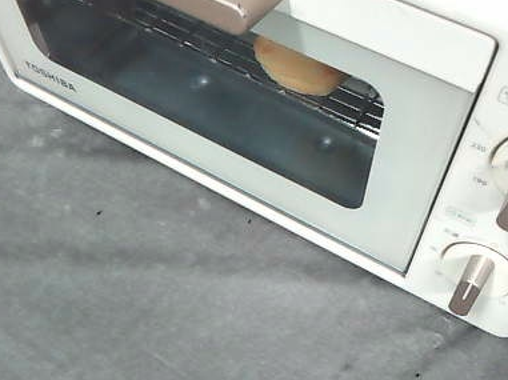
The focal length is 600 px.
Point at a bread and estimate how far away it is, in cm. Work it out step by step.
Position in the image: (280, 62)
Edge pixels: (255, 53), (334, 89)
Size in pixels = sqrt((334 - 255)^2 + (89 - 53)^2) = 87 px
Actual size ≈ 4.2 cm
Depth = focal length * actual size / size in pixels = 600 * 4.2 / 87 = 29.0 cm
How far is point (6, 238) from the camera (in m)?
0.389
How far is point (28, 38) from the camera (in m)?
0.372
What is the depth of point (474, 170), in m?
0.244
